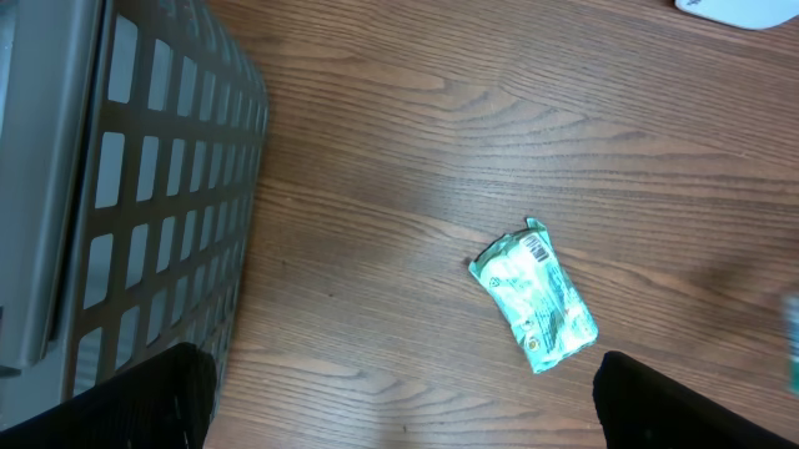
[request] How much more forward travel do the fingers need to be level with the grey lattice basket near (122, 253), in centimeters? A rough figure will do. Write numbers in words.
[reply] Six centimetres.
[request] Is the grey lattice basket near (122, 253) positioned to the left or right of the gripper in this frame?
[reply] Left.
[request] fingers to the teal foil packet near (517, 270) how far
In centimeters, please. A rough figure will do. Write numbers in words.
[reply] Twenty-eight centimetres.
